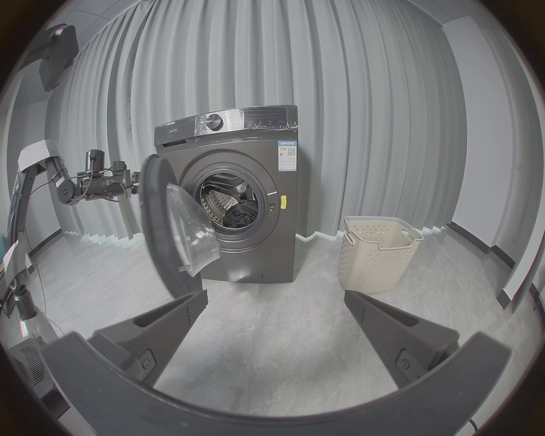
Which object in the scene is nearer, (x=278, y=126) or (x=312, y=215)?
(x=278, y=126)

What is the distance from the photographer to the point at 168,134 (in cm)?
46.1

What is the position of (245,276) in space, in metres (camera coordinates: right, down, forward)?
(-0.151, 0.316, 0.757)

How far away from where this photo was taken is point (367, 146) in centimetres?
87.7

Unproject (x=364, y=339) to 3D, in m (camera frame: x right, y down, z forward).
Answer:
(0.391, 0.516, 0.447)

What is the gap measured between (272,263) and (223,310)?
0.340 meters

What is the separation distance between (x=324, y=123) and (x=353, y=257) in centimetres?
88.2

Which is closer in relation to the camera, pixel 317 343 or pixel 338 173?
pixel 317 343

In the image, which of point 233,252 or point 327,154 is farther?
point 327,154

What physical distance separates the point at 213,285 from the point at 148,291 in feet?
1.395

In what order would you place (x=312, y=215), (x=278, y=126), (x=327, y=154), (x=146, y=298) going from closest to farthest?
(x=278, y=126)
(x=146, y=298)
(x=327, y=154)
(x=312, y=215)

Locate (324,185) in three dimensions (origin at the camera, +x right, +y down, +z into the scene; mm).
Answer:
(396, -249, 1082)

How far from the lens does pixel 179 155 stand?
19.80 inches

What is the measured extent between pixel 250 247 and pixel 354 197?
0.918 m

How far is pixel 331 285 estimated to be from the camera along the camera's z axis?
74.8 centimetres

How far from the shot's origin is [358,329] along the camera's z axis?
19.46 inches

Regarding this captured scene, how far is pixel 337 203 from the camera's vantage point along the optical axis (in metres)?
1.106

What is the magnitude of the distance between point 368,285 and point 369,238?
282 millimetres

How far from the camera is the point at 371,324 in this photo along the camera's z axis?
0.066m

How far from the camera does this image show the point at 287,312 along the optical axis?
0.619 m

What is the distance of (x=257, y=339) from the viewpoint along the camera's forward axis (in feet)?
1.647

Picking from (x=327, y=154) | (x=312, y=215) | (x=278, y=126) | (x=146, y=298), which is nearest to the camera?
(x=278, y=126)

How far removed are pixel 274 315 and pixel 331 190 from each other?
3.061 ft
